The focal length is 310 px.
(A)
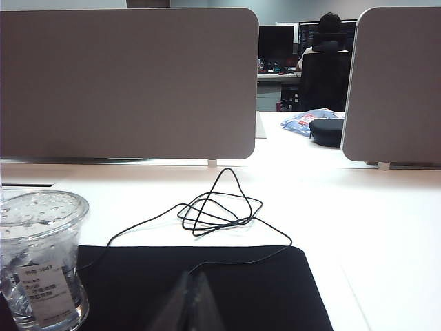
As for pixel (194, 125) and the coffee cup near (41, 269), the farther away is pixel (194, 125).
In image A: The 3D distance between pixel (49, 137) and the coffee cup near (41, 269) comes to 57.0 centimetres.
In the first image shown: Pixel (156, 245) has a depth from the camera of 44.8 centimetres.
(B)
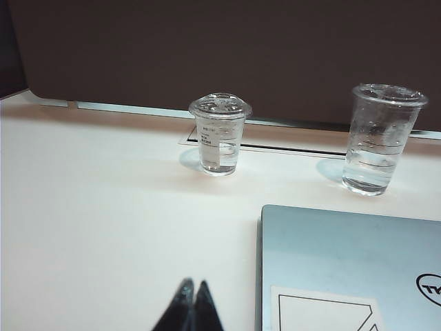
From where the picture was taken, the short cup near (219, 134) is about 46.1 centimetres away.
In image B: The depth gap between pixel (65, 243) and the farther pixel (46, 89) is 40.8 centimetres.
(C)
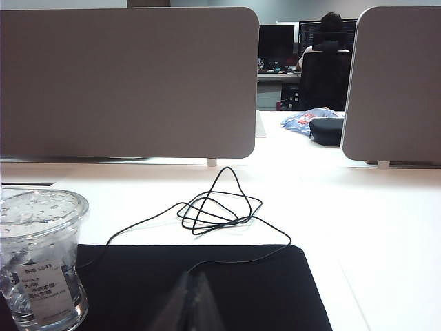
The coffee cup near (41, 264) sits 26.2 centimetres from the camera.
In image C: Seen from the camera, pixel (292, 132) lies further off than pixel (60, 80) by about 35.7 centimetres.
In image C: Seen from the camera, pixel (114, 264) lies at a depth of 39.9 centimetres.
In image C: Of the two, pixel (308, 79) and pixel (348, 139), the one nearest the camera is pixel (348, 139).
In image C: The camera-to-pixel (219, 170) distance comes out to 72.6 centimetres.
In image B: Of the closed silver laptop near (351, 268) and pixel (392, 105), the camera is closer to the closed silver laptop near (351, 268).
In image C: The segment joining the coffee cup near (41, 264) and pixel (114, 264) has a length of 14.5 centimetres.
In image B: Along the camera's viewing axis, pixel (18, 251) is 33.1 centimetres out.
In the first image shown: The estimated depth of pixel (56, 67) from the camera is 68.6 centimetres.
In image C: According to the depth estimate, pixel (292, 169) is 72.9 centimetres from the camera.
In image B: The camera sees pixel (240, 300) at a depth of 28.9 centimetres.
